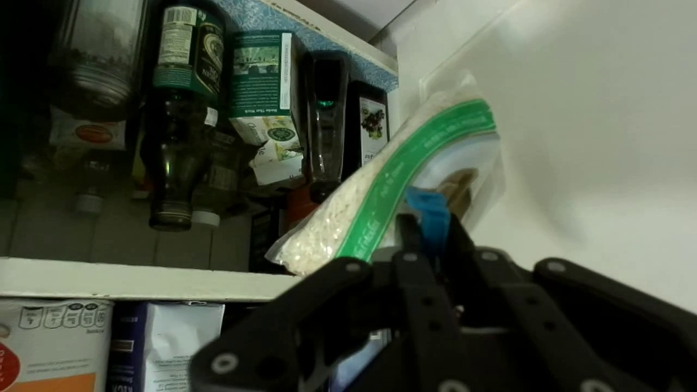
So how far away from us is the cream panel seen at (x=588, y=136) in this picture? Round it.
About 33 cm from the camera.

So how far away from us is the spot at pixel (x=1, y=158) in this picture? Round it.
About 39 cm from the camera.

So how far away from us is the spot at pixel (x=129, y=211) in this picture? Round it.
About 51 cm from the camera.

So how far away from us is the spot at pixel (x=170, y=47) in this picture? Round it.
About 38 cm from the camera.

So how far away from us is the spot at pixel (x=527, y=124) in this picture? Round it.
About 38 cm from the camera.

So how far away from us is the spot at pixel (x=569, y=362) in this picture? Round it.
About 8 cm from the camera.

